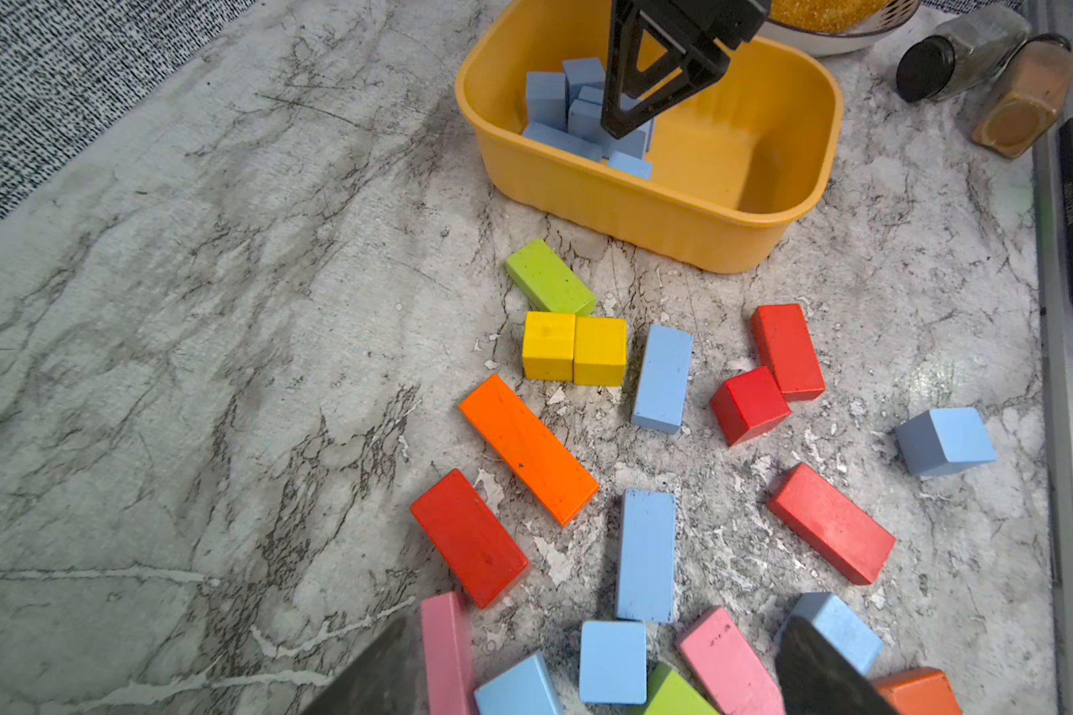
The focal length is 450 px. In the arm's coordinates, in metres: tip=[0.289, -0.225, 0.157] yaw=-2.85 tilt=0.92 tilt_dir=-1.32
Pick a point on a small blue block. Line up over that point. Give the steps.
Small blue block: pixel (521, 712)
Going straight down, the gripper lands at: (575, 623)
Error right in the picture ~ -0.023 m
Error up in the picture ~ -0.031 m
Picture right, in the arm's axes = (cos(yaw), sin(yaw)) = (cos(-2.85), sin(-2.85)) = (-0.958, -0.287)
Picture up, in the arm's axes = (-sin(yaw), cos(yaw)) = (0.287, -0.958)
Move = error right * picture right + error up * picture up = -0.023 * (-0.958, -0.287) + (-0.031) * (0.287, -0.958) = (0.013, 0.036) m
Target = tip + move = (0.289, -0.225) + (0.013, 0.036) = (0.302, -0.189) m
Distance to move = sqrt(0.013**2 + 0.036**2) = 0.038 m
Lined up before the move (within 0.02 m)? 0.038 >= 0.02, so no
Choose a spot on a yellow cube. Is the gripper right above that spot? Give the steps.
Yellow cube: pixel (601, 332)
Going straight down, the gripper lands at: (575, 623)
Error right in the picture ~ 0.012 m
Error up in the picture ~ 0.140 m
Picture right, in the arm's axes = (cos(yaw), sin(yaw)) = (cos(-2.85), sin(-2.85)) = (-0.958, -0.287)
Picture up, in the arm's axes = (-sin(yaw), cos(yaw)) = (0.287, -0.958)
Move = error right * picture right + error up * picture up = 0.012 * (-0.958, -0.287) + 0.140 * (0.287, -0.958) = (0.029, -0.138) m
Target = tip + move = (0.289, -0.225) + (0.029, -0.138) = (0.318, -0.363) m
Distance to move = sqrt(0.029**2 + (-0.138)**2) = 0.141 m
Lined up (within 0.02 m)? 0.141 >= 0.02, so no
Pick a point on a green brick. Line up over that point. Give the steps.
Green brick: pixel (539, 270)
Going straight down, the gripper lands at: (575, 623)
Error right in the picture ~ -0.027 m
Error up in the picture ~ 0.190 m
Picture right, in the arm's axes = (cos(yaw), sin(yaw)) = (cos(-2.85), sin(-2.85)) = (-0.958, -0.287)
Picture up, in the arm's axes = (-sin(yaw), cos(yaw)) = (0.287, -0.958)
Move = error right * picture right + error up * picture up = -0.027 * (-0.958, -0.287) + 0.190 * (0.287, -0.958) = (0.080, -0.174) m
Target = tip + move = (0.289, -0.225) + (0.080, -0.174) = (0.369, -0.399) m
Distance to move = sqrt(0.080**2 + (-0.174)**2) = 0.192 m
Lined up before the move (within 0.02 m)? 0.192 >= 0.02, so no
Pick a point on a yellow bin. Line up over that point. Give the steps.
Yellow bin: pixel (745, 145)
Going straight down, the gripper lands at: (575, 623)
Error right in the picture ~ 0.130 m
Error up in the picture ~ 0.320 m
Picture right, in the arm's axes = (cos(yaw), sin(yaw)) = (cos(-2.85), sin(-2.85)) = (-0.958, -0.287)
Picture up, in the arm's axes = (-sin(yaw), cos(yaw)) = (0.287, -0.958)
Move = error right * picture right + error up * picture up = 0.130 * (-0.958, -0.287) + 0.320 * (0.287, -0.958) = (-0.033, -0.344) m
Target = tip + move = (0.289, -0.225) + (-0.033, -0.344) = (0.256, -0.569) m
Distance to move = sqrt((-0.033)**2 + (-0.344)**2) = 0.346 m
Lined up before the move (within 0.02 m)? 0.346 >= 0.02, so no
